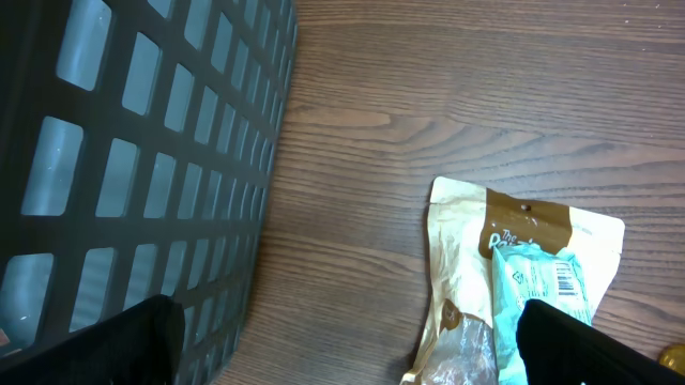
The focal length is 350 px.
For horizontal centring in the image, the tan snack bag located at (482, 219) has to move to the left.
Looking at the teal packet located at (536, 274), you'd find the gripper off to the left in this shot.
